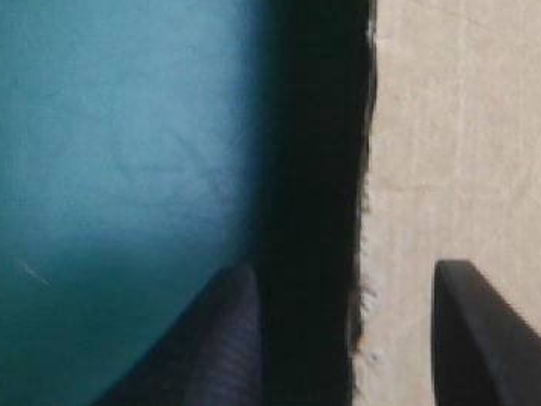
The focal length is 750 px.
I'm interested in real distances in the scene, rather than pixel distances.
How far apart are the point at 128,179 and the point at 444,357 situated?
0.075m

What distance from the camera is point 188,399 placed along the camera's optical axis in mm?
84

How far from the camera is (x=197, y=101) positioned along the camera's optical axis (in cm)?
15.9

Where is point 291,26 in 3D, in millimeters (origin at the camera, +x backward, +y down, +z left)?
(-165, -39, -5)

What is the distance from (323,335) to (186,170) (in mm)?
48

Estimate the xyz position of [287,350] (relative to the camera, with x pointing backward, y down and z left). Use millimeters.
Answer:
(-169, 32, -4)

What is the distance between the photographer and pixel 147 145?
15.6 centimetres

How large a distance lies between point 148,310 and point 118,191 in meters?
0.025

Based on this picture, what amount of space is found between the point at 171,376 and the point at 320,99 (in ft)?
0.306

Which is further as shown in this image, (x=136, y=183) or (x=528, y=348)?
(x=136, y=183)

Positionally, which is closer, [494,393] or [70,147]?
[494,393]

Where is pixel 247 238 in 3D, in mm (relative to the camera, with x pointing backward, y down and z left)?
(-164, 8, 5)

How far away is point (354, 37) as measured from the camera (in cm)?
17.1

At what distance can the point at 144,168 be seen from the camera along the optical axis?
0.156 m

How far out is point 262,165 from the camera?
165 millimetres

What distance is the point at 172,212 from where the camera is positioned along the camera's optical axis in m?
0.158

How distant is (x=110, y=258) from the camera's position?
6.07 inches

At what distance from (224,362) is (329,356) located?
0.081 m

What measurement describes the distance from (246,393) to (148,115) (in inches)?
2.67

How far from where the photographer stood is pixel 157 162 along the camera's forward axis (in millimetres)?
157
